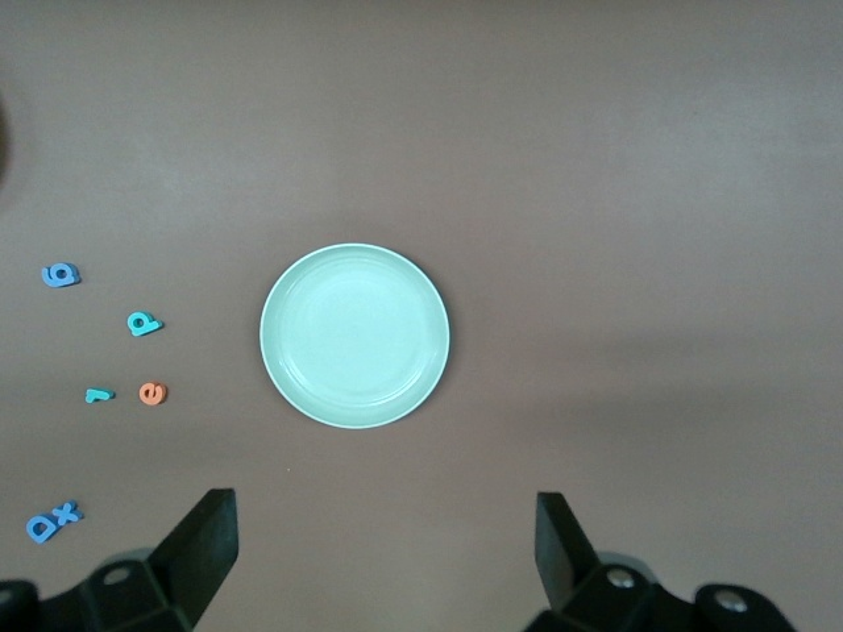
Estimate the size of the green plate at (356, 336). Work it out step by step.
Physical size ≈ 19.8 cm
Opposite edges: (260, 336), (448, 336)
Apparent size = 448 − 260 = 188 px
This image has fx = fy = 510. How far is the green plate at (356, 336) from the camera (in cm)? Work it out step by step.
Depth = focal length × physical size / apparent size = 510 × 19.8 / 188 = 53.7 cm
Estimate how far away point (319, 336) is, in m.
0.556
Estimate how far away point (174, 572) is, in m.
0.113
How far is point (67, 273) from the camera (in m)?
0.544
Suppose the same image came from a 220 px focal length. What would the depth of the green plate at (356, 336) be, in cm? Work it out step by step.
Depth = focal length × physical size / apparent size = 220 × 19.8 / 188 = 23.2 cm
